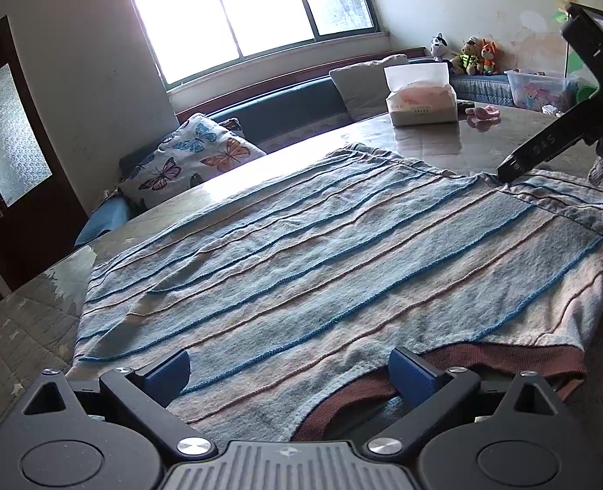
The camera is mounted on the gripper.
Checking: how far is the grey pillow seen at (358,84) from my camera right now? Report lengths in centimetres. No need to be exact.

181 centimetres

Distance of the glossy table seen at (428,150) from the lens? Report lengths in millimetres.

407 millimetres

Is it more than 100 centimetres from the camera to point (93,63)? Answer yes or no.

yes

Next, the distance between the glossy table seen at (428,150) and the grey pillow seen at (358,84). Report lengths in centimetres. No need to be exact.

166 centimetres

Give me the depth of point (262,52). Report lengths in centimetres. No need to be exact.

237 centimetres

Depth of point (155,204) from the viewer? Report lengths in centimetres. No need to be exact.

138 centimetres

